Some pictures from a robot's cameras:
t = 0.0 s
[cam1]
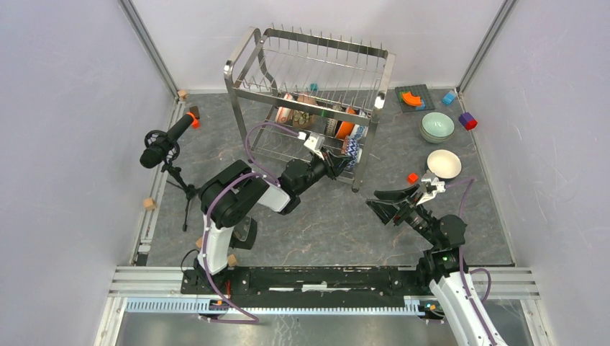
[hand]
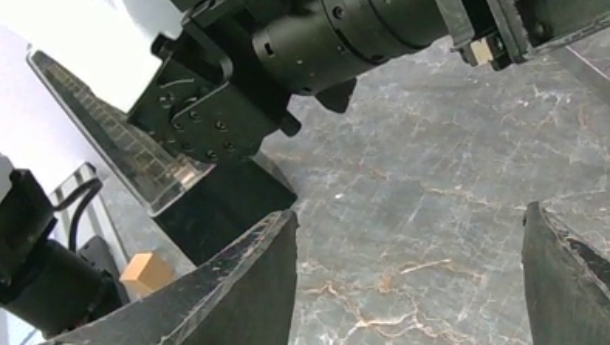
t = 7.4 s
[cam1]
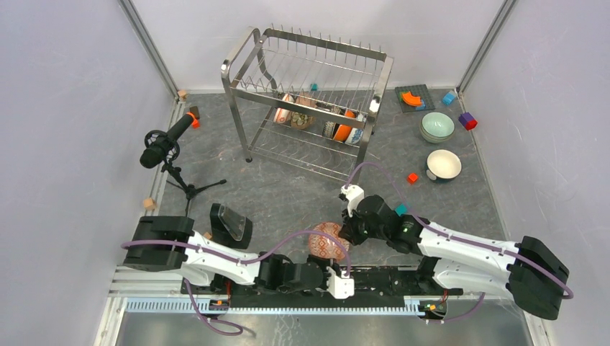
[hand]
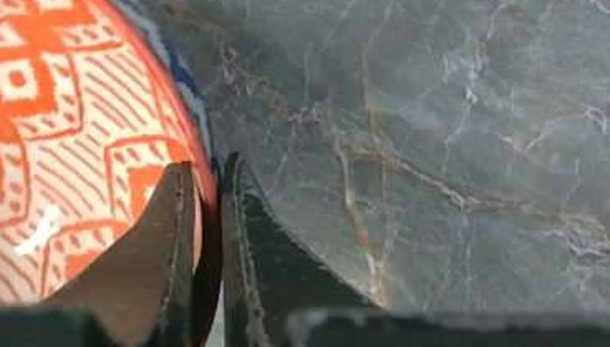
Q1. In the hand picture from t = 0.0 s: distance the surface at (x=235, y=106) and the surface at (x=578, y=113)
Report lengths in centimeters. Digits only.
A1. 21.0

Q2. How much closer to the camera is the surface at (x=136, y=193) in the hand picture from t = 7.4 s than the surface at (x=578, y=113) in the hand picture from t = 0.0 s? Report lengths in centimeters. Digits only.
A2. 21.8

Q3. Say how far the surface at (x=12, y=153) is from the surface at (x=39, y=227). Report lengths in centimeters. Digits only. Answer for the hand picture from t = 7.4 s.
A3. 2.1

